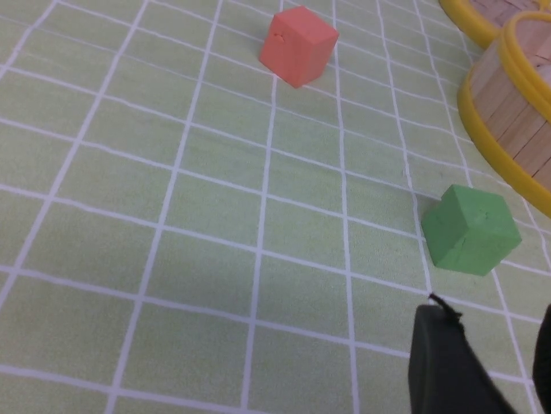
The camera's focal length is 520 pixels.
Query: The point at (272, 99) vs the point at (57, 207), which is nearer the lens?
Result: the point at (57, 207)
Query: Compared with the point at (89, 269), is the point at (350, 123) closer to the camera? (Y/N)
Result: N
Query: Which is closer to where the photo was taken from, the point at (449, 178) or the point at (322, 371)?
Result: the point at (322, 371)
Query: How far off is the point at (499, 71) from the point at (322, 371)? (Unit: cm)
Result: 27.7cm
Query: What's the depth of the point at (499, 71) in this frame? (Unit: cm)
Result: 38.1cm
